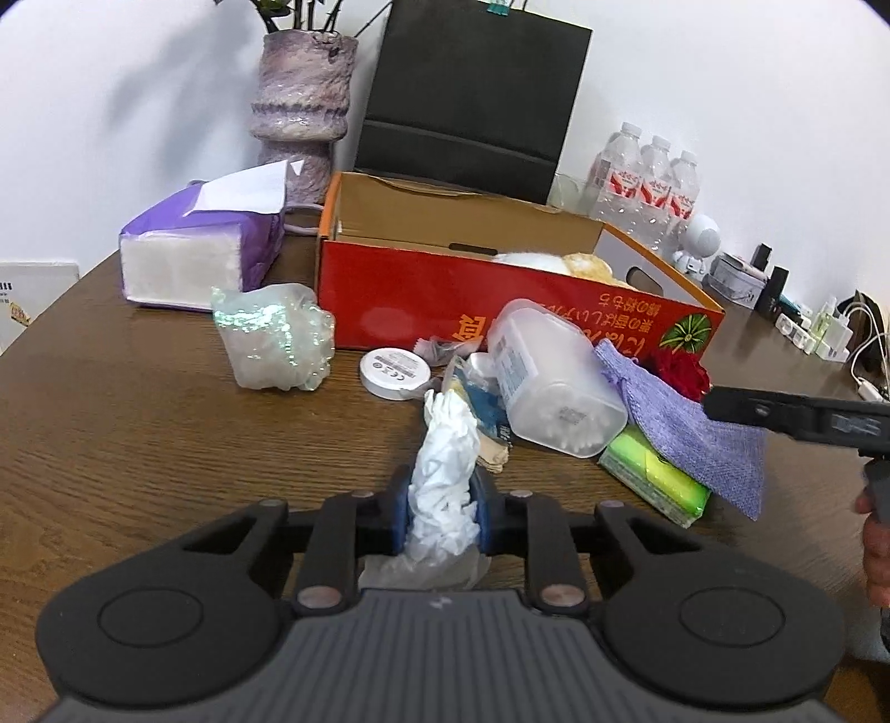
### Would the left-right distance between the green packet at [653, 473] and the crumpled white tissue start shrinking if the green packet at [653, 473] rolled toward the left of the picture?
yes

### If you counted objects on each side of the photo's vertical midline, which side's count, right or left, would include the green packet at [653, 473]?
right

### If a printer prints this photo starting from its top edge, which of the purple tissue pack or the vase gets printed first?
the vase

### If someone at the camera is told to take the rightmost of the two, which do they pick, the purple tissue pack or the crumpled white tissue?
the crumpled white tissue

### Would it be correct to say the green packet at [653, 473] sits farther from the lens than the vase?
no

